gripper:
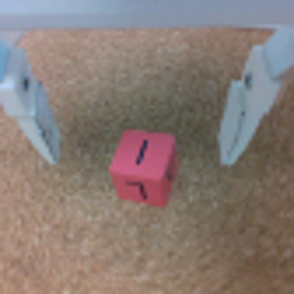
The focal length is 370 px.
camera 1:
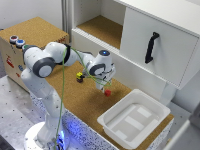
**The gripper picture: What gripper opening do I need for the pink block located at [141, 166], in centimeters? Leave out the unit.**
3.7

